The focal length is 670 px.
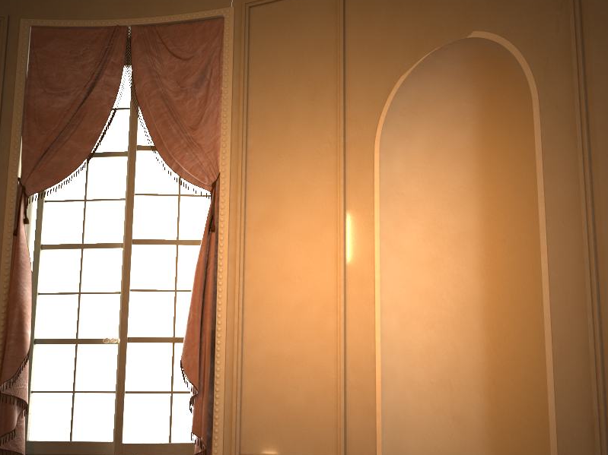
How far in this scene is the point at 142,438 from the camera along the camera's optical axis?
405 centimetres

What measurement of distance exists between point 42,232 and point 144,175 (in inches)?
31.4

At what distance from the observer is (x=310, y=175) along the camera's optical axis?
3.91 m

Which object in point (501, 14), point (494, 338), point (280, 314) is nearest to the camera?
point (501, 14)

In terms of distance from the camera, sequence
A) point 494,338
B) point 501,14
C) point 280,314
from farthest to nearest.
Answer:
point 280,314 → point 494,338 → point 501,14

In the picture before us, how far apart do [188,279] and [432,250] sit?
156 centimetres

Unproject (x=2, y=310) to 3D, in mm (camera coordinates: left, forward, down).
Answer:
(1830, 4161, 508)

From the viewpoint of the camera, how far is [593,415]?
259 cm

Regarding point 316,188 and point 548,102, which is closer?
point 548,102

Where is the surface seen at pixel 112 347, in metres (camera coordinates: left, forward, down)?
(1.22, 4.30, 0.77)

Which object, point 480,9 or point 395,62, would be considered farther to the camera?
point 395,62

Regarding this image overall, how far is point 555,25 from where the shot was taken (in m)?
3.04

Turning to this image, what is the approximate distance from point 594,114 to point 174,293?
104 inches

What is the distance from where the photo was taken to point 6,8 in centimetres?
462

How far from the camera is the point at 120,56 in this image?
4.53 metres

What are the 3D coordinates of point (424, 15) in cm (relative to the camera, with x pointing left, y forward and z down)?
(-64, 366, -113)

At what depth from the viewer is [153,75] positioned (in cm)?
447

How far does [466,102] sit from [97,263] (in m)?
2.52

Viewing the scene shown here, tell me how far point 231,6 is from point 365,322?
224 centimetres

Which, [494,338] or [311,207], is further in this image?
[311,207]

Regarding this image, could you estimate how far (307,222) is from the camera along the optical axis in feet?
12.7

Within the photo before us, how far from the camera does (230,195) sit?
412cm

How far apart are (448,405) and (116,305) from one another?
219 centimetres
